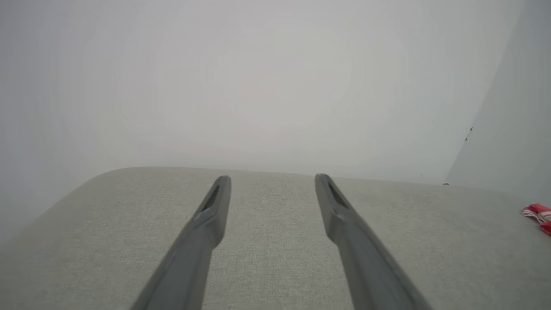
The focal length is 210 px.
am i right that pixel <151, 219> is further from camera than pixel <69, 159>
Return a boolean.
False

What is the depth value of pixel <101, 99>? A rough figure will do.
52 cm.

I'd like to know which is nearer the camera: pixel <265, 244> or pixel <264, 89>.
Pixel <265, 244>.

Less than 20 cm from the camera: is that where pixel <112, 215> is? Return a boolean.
False

